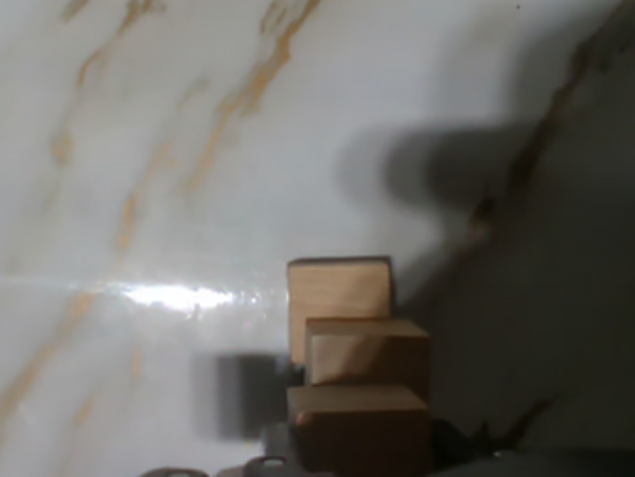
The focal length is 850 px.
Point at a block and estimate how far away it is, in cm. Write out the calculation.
Pixel: (340, 289)
Edge pixels: (289, 312), (389, 312)
Apparent span = 389 - 289 = 100 px
Actual span ≈ 2.9 cm
Distance = focal length * actual span / apparent span = 850 * 2.9 / 100 = 24.6 cm
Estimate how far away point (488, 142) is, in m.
0.278
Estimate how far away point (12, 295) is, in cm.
29.0
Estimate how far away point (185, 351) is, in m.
0.286
